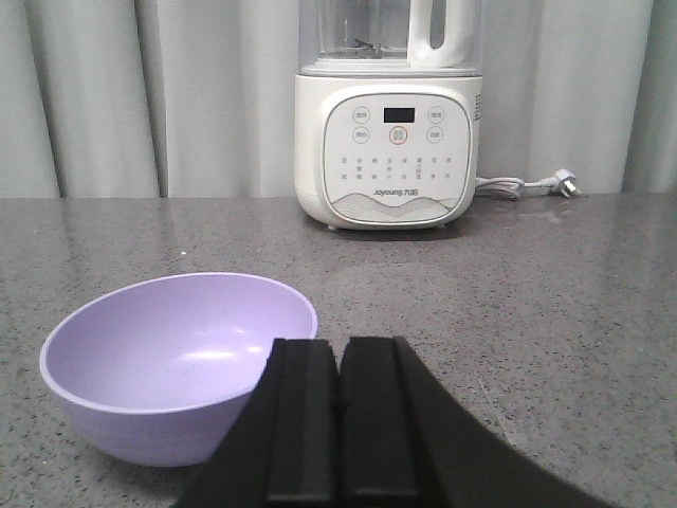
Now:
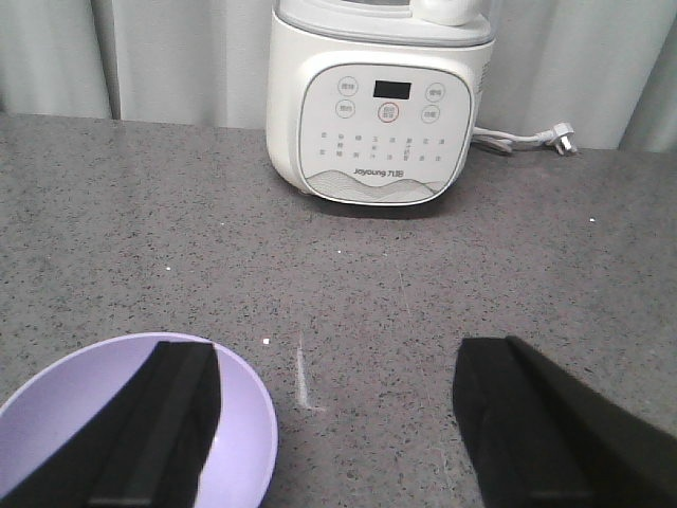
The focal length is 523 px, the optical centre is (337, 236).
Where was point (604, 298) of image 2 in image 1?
[625, 280]
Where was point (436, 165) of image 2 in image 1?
[446, 182]
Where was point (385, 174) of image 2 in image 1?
[402, 193]
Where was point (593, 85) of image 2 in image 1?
[584, 134]
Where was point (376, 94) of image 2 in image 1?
[385, 120]
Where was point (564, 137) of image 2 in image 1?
[567, 181]
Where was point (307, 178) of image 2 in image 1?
[332, 203]
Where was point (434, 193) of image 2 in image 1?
[448, 210]
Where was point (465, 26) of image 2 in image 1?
[454, 67]
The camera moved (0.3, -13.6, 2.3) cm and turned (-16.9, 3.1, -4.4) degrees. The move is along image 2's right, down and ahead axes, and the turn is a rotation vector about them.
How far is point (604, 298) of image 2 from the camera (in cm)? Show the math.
Same point in image 1: (625, 280)
Lens distortion: small
Without the rotation = (625, 280) rotated by (16.9, -3.1, 4.4) degrees = (594, 146)
Disparity in y = 146 - 298 = -152 px
Pixels from centre = 146 - 236 = -90 px
Depth = (focal length × move down - pixels from centre × move ahead) / disparity = (523 × (-13.6) - (-90) × 2.3) / (-152) = (-7112.8 - (-207)) / (-152) = -6905.8 / (-152) = 45.4 cm
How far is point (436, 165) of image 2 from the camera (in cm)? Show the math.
Same point in image 1: (446, 182)
Lens distortion: small
Without the rotation = (446, 182) rotated by (16.9, -3.1, 4.4) degrees = (434, 26)
Disparity in y = 26 - 165 = -139 px
Pixels from centre = 26 - 236 = -210 px
Depth = (focal length × move down - pixels from centre × move ahead) / disparity = (523 × (-13.6) - (-210) × 2.3) / (-139) = (-7112.8 - (-483)) / (-139) = -6629.8 / (-139) = 47.7 cm
